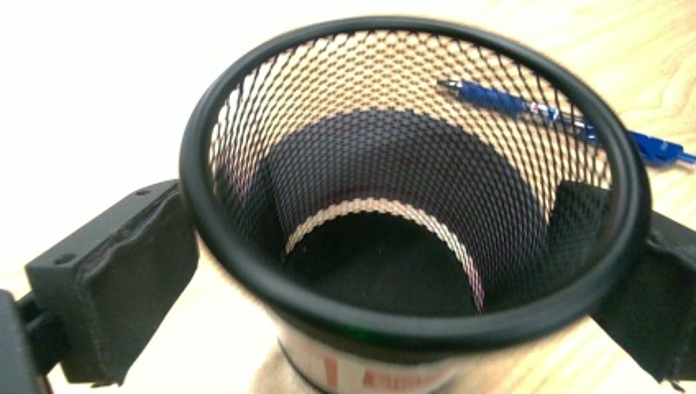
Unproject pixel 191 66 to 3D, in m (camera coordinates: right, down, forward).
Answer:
(-0.111, -0.093, 0.251)

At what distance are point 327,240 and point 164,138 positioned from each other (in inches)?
4.96

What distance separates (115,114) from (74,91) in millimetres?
42

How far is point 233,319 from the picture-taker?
14.6cm

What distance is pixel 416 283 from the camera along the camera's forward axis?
137mm

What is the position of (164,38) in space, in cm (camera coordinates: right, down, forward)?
(-14.2, -12.3, 27.3)

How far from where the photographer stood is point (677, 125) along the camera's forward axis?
0.718ft

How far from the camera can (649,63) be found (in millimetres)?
258

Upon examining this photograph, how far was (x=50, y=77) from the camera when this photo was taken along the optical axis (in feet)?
0.795

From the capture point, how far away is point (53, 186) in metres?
0.186

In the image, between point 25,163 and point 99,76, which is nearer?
point 25,163

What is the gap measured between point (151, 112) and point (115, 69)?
61mm

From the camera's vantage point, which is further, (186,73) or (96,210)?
(186,73)

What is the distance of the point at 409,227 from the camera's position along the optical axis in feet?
0.508

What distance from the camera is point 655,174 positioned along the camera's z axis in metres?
0.195

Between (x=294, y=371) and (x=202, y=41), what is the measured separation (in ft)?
0.810

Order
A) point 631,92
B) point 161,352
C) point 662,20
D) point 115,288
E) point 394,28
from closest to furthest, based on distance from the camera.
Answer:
point 115,288
point 394,28
point 161,352
point 631,92
point 662,20

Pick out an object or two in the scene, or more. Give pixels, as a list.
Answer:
- black mesh cup [411, 204]
